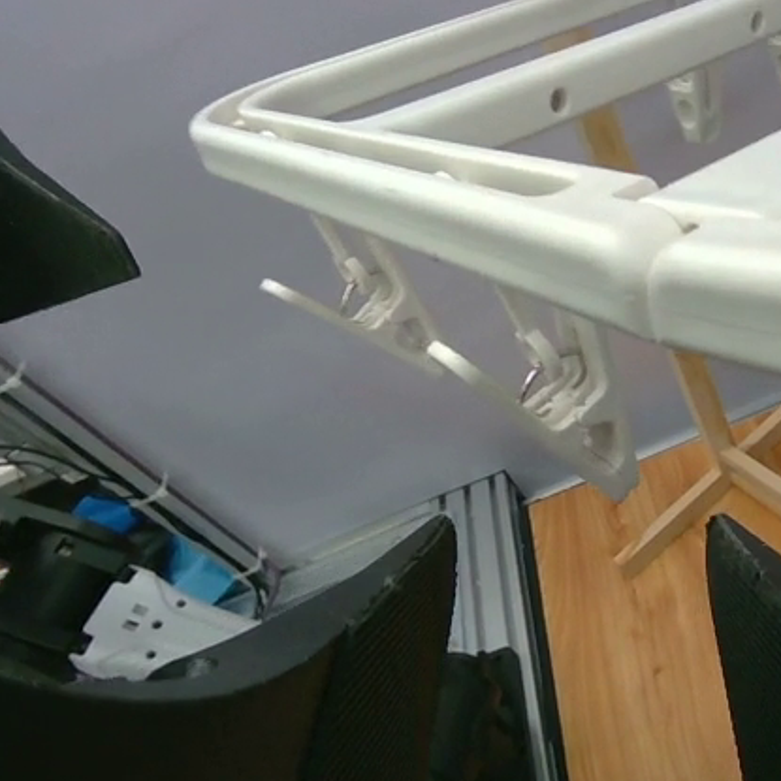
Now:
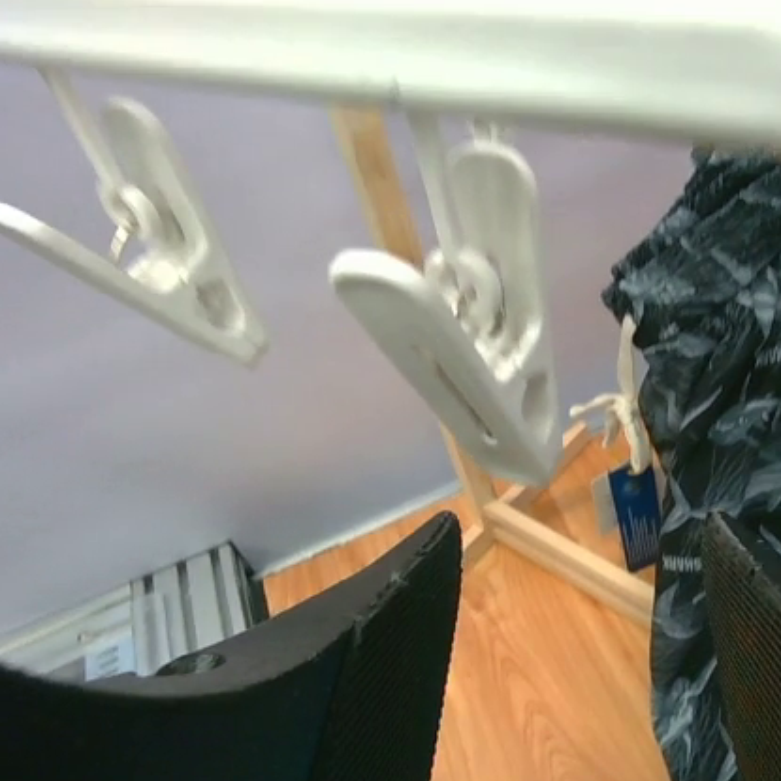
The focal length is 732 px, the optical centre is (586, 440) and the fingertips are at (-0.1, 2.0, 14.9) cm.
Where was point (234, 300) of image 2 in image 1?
[426, 330]
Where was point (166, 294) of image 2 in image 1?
[376, 329]
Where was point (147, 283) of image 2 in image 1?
[364, 322]
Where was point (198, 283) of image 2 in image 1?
[398, 321]
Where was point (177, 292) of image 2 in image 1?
[384, 328]
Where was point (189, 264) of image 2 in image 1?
[391, 309]
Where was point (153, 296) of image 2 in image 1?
[367, 331]
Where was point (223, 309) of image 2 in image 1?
[421, 335]
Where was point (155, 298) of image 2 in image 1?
[368, 332]
